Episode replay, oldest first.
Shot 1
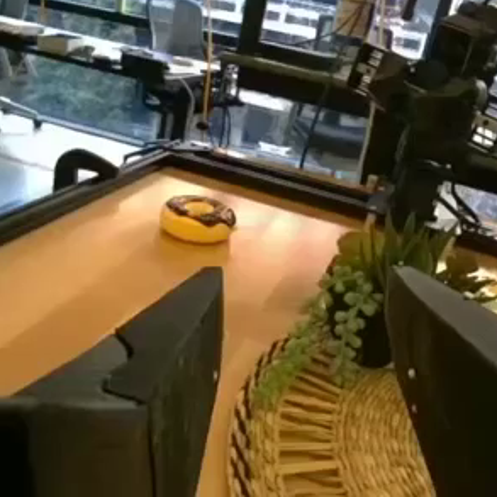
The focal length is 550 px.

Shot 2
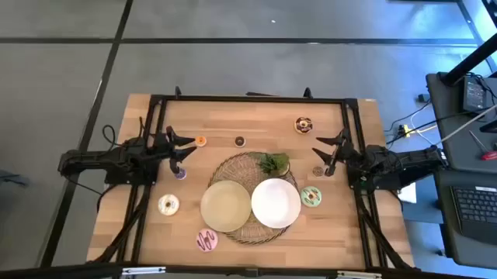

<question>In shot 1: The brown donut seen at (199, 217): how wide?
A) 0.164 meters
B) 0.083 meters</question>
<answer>B</answer>
